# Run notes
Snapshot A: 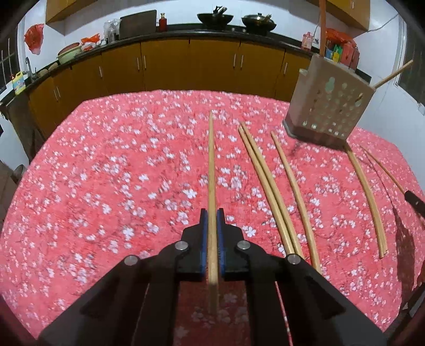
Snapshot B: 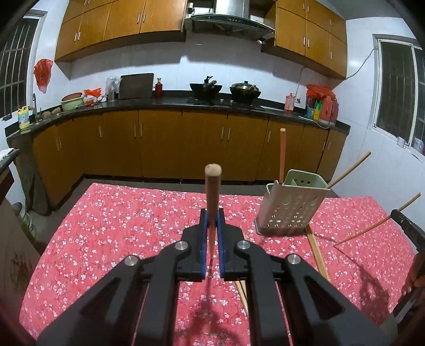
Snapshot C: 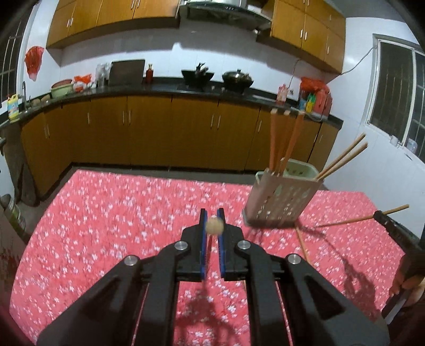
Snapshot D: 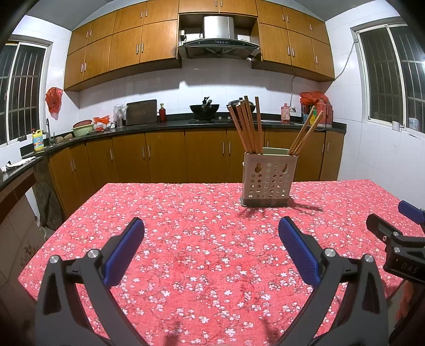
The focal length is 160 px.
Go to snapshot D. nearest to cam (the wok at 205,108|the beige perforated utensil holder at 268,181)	beige perforated utensil holder
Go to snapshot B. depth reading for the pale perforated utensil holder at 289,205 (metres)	0.294
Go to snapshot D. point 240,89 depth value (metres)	1.816
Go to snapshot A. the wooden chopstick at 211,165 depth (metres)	0.165
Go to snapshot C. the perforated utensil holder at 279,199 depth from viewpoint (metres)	0.291
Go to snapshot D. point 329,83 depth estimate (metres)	1.575
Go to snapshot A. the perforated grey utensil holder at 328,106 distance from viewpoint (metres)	0.184
